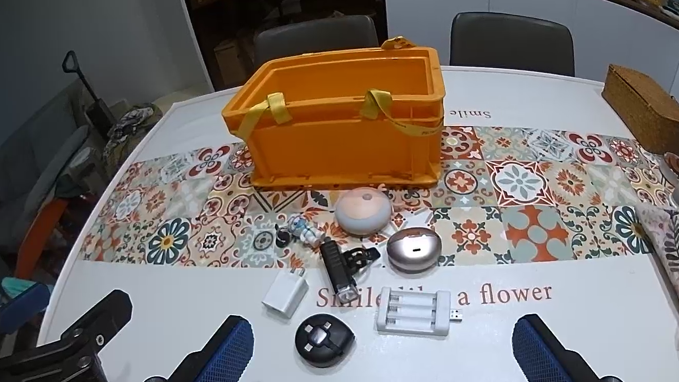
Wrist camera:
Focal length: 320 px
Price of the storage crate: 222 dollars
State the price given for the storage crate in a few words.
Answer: 222 dollars
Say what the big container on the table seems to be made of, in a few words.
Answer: Hard plastic
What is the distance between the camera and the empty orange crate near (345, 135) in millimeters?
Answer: 393 millimetres
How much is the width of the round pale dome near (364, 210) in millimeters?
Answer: 74 millimetres
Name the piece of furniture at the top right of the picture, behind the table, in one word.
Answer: Chair
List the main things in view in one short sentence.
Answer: An orange crate, a white charger, a white battery charger, a round black gadget, a black cylinder, a pale round object and a shiny oval object are on a table.
